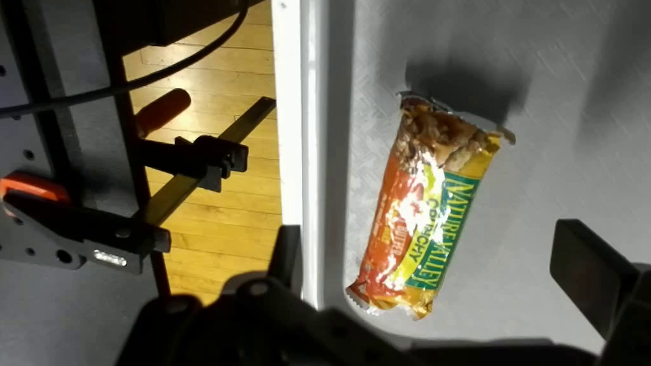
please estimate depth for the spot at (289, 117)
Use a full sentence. The spot at (289, 117) has a depth from the camera of 0.229 m.
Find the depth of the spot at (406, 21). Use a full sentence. In this image, the depth of the spot at (406, 21) is roughly 0.195 m.
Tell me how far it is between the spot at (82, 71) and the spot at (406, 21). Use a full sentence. In the real scene, the spot at (82, 71) and the spot at (406, 21) are separated by 0.177 m, point to point.
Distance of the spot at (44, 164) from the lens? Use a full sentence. The depth at the spot at (44, 164) is 0.281 m.
